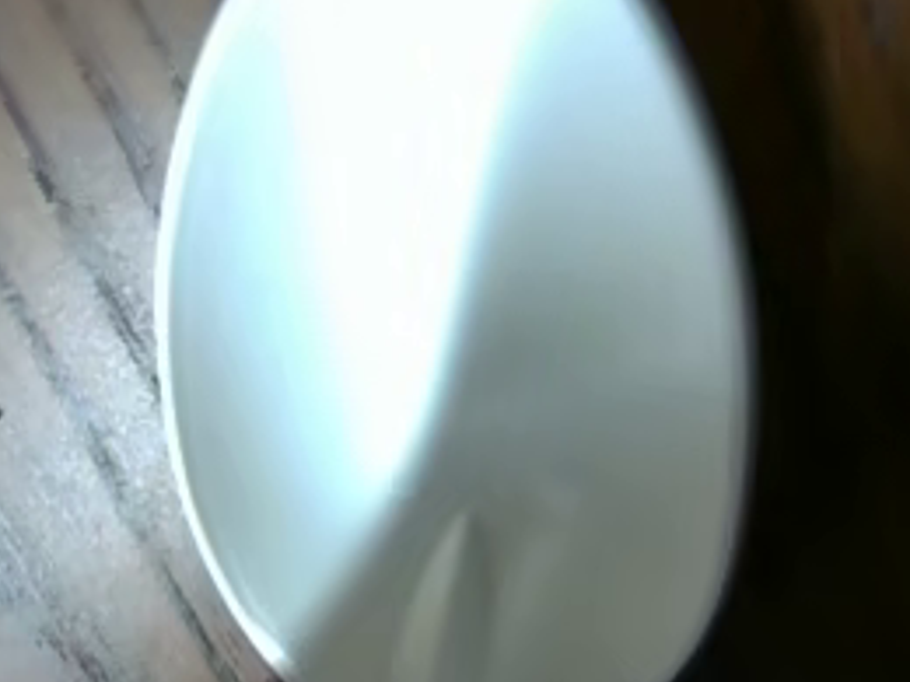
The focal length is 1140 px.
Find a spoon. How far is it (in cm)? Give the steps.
Pixel: (456, 306)
Edge pixels: (173, 456), (743, 456)
Span in pixels = 743 - 173 = 570 px
True span ≈ 4.0 cm
Distance from the camera = focal length * true span / span in pixels = 1140 * 4.0 / 570 = 8.0 cm
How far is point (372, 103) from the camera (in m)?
0.070
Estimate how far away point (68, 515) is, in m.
0.093
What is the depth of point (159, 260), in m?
0.079
